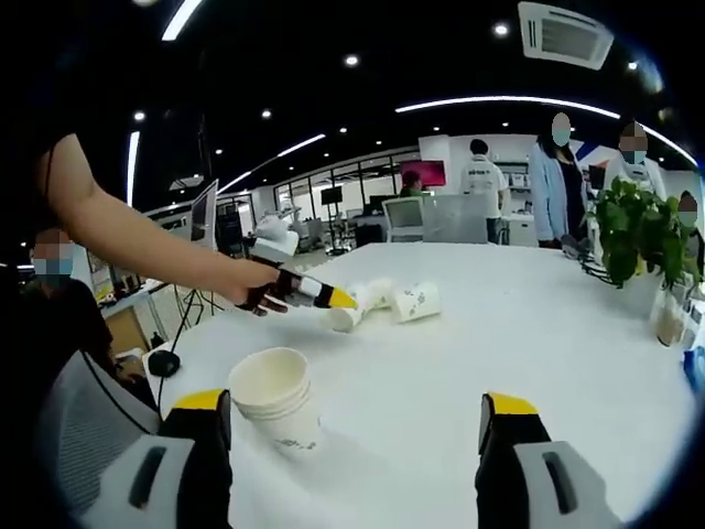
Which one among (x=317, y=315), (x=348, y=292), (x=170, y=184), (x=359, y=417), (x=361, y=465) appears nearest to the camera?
(x=361, y=465)

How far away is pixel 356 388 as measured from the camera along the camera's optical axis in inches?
11.13

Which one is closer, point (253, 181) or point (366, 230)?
point (366, 230)

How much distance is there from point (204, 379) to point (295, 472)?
0.25 metres

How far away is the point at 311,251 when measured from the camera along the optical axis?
544.0 centimetres

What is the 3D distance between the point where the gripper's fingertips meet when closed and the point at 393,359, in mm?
214

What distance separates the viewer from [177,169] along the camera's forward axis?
3308mm

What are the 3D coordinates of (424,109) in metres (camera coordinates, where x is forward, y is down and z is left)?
(3.150, -3.160, -1.261)

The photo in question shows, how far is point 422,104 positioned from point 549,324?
12.451ft

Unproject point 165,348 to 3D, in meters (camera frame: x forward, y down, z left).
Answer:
(0.419, 0.157, 0.468)

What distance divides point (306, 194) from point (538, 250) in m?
5.55

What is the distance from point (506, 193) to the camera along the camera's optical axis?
7.026ft

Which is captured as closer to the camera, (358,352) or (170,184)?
(358,352)

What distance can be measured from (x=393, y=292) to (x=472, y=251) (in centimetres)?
60.8

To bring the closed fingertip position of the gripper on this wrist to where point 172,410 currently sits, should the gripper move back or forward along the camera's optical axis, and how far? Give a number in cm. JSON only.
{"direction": "back", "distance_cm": 6.4}

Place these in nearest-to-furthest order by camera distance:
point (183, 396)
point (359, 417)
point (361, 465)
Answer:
1. point (361, 465)
2. point (359, 417)
3. point (183, 396)

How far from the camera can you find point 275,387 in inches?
7.25

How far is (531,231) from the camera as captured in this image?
6.649 feet

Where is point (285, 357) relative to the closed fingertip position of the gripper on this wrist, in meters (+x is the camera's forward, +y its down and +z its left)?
(0.069, 0.010, 0.073)

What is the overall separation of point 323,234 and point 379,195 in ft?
5.32

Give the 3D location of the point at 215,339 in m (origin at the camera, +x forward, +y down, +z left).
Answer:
(0.450, 0.124, 0.316)

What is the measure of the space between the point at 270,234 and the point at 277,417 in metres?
0.27

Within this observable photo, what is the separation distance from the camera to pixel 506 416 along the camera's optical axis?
7.0 cm

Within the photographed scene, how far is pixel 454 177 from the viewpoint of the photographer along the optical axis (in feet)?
14.09

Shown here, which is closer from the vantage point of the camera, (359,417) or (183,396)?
(359,417)

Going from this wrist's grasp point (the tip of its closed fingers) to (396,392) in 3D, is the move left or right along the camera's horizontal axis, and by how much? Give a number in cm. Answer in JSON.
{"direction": "right", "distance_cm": 4.0}

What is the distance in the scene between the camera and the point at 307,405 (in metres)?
0.17
